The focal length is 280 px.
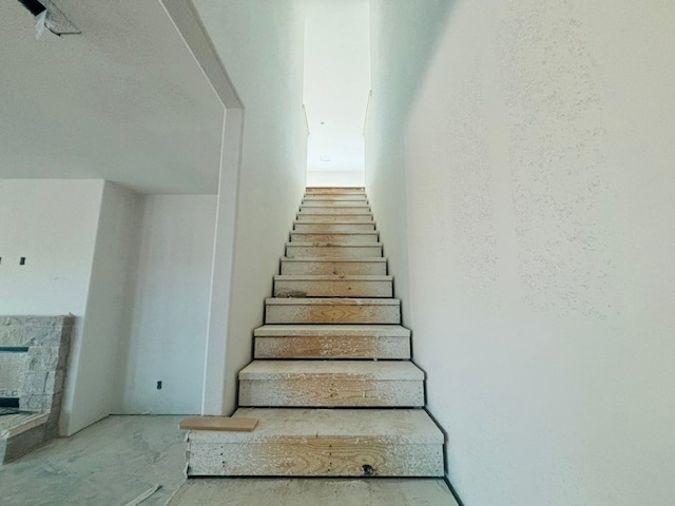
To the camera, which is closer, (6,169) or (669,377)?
(669,377)

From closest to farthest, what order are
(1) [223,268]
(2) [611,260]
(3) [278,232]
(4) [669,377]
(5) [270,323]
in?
1. (4) [669,377]
2. (2) [611,260]
3. (1) [223,268]
4. (5) [270,323]
5. (3) [278,232]

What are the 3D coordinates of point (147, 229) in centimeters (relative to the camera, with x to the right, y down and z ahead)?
(-237, -30, 348)

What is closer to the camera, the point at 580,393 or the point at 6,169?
the point at 580,393

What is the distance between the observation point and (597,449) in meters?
0.49

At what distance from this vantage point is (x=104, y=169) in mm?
2803

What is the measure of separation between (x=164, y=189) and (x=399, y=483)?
366 cm

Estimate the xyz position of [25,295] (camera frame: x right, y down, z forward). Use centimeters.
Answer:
(-313, 43, 281)

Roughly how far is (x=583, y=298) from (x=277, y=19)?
9.44ft

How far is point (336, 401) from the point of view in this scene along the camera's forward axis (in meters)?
1.41

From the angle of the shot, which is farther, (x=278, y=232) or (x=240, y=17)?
(x=278, y=232)

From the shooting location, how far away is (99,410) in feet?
9.67

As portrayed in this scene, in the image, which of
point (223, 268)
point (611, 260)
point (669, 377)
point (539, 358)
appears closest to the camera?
point (669, 377)

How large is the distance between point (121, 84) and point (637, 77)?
91.3 inches

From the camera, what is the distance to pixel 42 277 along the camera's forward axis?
284cm

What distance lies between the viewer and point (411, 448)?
1131 millimetres

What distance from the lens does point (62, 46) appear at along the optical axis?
1438 millimetres

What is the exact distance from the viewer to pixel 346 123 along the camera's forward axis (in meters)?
5.67

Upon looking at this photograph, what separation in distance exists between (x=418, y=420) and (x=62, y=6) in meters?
2.44

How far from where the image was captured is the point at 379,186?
3.00 meters

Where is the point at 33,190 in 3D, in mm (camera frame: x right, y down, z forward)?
(-3254, -671, 2986)

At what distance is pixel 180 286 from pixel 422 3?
11.5ft

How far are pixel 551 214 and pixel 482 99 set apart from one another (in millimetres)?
479
